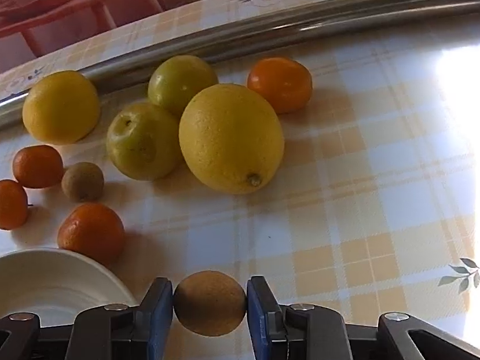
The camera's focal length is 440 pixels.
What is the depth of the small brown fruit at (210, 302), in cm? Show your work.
Physical size: about 2.1 cm
Edges: (210, 270), (210, 337)
Apparent size = 337 - 270 = 67 px
Depth = focal length * physical size / apparent size = 440 * 2.1 / 67 = 13.8 cm
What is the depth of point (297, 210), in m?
0.23
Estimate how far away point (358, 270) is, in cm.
19.3
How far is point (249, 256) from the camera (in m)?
0.22
